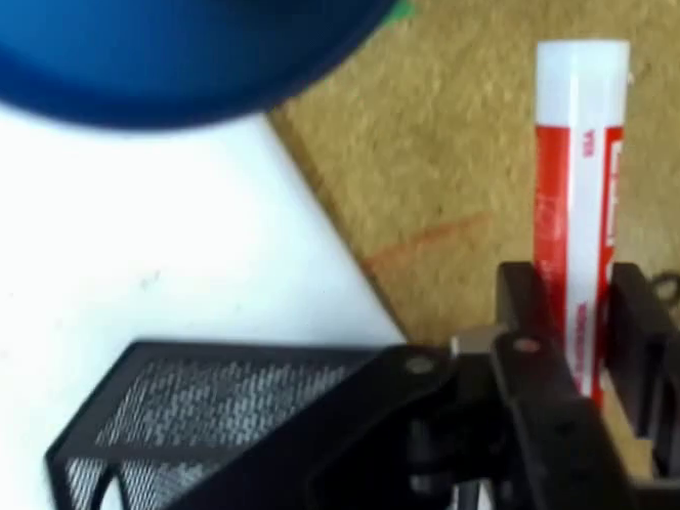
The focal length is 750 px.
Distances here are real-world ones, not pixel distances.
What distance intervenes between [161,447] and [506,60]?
0.453ft

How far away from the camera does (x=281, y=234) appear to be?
0.233m

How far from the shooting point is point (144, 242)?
239mm

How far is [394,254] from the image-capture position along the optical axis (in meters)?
0.234

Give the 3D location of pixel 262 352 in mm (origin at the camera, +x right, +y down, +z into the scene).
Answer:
(-24, 30, 242)

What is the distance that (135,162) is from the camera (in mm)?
229

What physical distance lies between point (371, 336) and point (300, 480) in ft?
0.489

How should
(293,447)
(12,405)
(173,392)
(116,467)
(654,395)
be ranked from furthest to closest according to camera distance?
(12,405) > (173,392) > (116,467) > (654,395) > (293,447)

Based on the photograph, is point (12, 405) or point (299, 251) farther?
point (12, 405)

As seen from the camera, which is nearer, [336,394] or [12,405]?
[336,394]

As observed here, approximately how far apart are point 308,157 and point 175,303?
0.214 ft

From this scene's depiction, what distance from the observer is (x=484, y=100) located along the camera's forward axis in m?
0.211

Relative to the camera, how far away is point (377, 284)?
0.239m

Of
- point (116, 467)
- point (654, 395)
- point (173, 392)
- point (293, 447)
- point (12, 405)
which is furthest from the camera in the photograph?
point (12, 405)

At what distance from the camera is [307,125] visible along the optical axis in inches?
8.66

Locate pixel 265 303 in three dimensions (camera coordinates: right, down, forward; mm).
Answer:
(-23, 15, 243)

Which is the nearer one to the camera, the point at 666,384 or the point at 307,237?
the point at 666,384

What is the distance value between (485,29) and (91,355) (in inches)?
6.42

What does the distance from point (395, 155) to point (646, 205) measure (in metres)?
0.077

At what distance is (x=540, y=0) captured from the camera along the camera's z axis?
0.198 m

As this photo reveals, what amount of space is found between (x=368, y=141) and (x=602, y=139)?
0.307ft

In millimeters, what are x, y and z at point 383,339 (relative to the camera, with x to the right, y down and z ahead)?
(14, 27, 244)

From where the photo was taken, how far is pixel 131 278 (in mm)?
245
